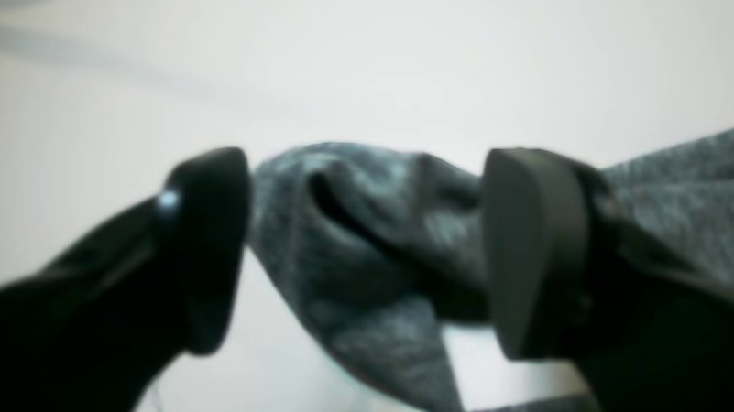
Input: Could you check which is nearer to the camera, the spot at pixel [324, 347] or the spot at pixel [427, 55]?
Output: spot at pixel [324, 347]
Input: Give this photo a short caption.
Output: Gripper over crumpled grey cloth
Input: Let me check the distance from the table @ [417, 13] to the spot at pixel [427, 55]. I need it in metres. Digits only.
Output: 0.029
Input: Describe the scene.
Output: A crumpled, dark grey piece of fabric lies on a plain white surface. Two black gripper fingers reach in from the left and right edges, framing part of the cloth. The image is rather blurry, and more grey fabric extends to the right behind the gripper.
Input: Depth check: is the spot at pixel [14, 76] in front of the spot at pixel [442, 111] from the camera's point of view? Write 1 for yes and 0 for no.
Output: 0
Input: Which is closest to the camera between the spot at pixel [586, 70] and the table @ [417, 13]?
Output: spot at pixel [586, 70]
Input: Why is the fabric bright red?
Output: It isn't red; it's dark grey.
